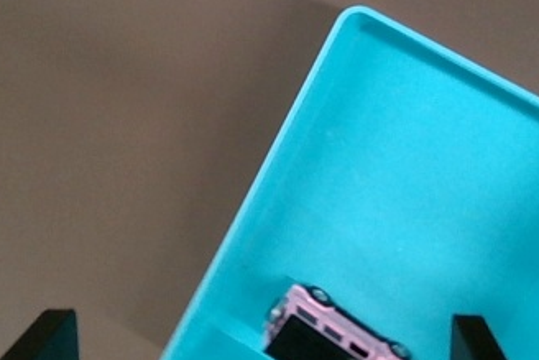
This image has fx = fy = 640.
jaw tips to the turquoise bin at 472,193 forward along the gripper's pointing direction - 33.2 cm
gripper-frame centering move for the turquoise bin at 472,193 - Right 14.1 cm, then down 5.5 cm
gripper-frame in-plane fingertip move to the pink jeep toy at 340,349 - Right 3.7 cm, then down 17.1 cm
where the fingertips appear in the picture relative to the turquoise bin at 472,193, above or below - Below
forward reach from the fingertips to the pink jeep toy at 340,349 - 30.6 cm
